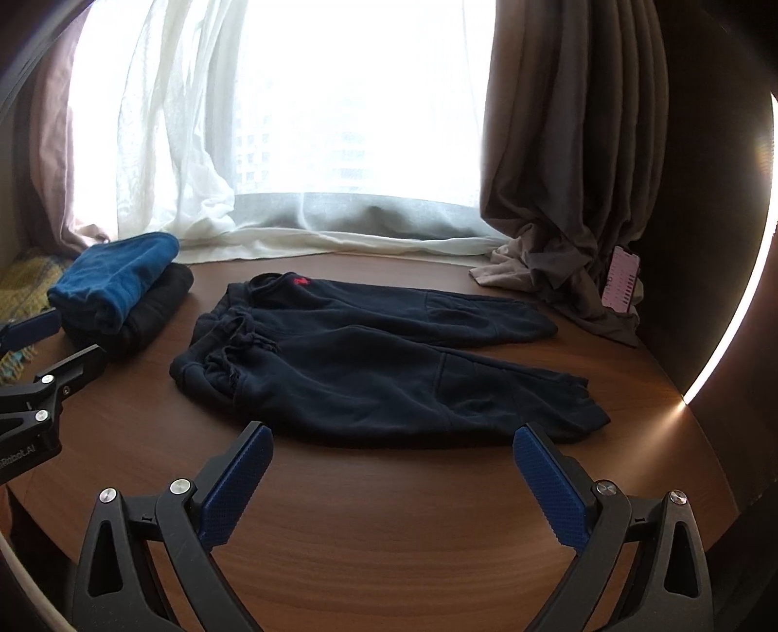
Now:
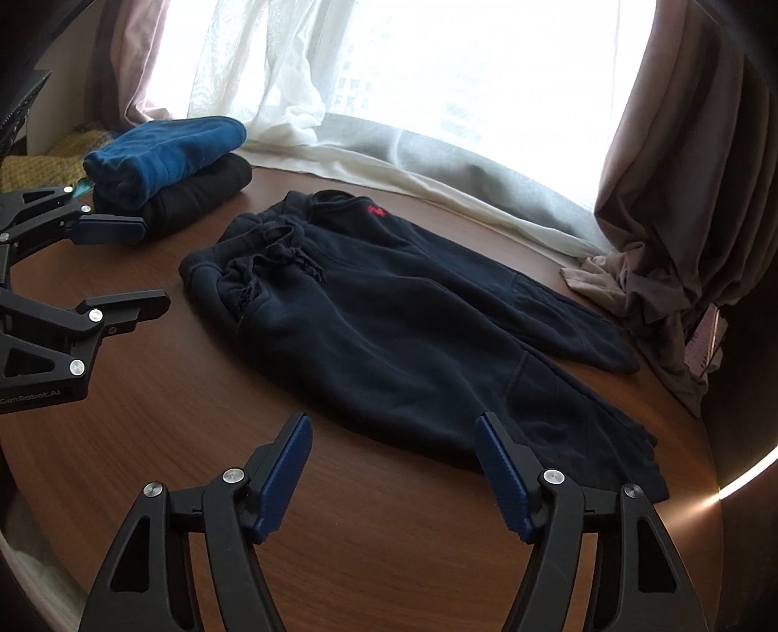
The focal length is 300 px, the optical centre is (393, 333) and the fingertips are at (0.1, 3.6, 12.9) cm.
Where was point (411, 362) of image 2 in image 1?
[357, 389]
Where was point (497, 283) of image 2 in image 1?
[411, 306]
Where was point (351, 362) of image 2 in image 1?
[316, 402]
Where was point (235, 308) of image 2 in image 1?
[228, 390]
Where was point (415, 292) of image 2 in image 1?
[346, 339]
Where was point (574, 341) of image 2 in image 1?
[488, 329]
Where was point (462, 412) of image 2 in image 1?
[402, 410]
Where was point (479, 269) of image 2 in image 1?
[394, 300]
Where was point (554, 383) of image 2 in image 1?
[473, 369]
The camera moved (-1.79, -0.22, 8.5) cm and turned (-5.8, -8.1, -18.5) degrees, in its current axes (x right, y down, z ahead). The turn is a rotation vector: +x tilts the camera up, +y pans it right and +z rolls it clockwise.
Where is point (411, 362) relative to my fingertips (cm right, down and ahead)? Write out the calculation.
In image 1: (357, 389)
Lens distortion: small
Without the rotation = (357, 389) rotated by (5.8, 8.1, 18.5) degrees = (388, 351)
Disparity in x = 388 − 411 = -23 px
Pixels from centre = 388 − 393 = -5 px
Depth = (focal length × move right − pixels from centre × move ahead) / disparity = (300 × (-1.79) − (-5) × 8.5) / (-23) = (-537 − (-42.5)) / (-23) = -494.5 / (-23) = 21.5 cm
Right of the camera = (x − centre x) × depth / focal length = (411 − 393) × 21.5 / 300 = 1.3 cm
Down from the camera = (y − centre y) × depth / focal length = (362 − 333) × 21.5 / 300 = 2.1 cm
From the fingertips = (right, down, depth) − fingertips = (1.3, 2.1, 21.5) − (0.1, 3.6, 12.9) = (1.2, -1.5, 8.6) cm
Between the fingers? no
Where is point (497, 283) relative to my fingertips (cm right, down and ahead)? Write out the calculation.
In image 1: (411, 306)
Lens distortion: too large to triangulate
Depth ≈ 33.7 cm
Right of the camera ≈ 12.3 cm
Down from the camera ≈ -5.9 cm
From the fingertips = (right, down, depth) − fingertips = (12.3, -5.9, 33.7) − (0.1, 3.6, 12.9) = (12.2, -9.5, 20.8) cm
Between the fingers? no
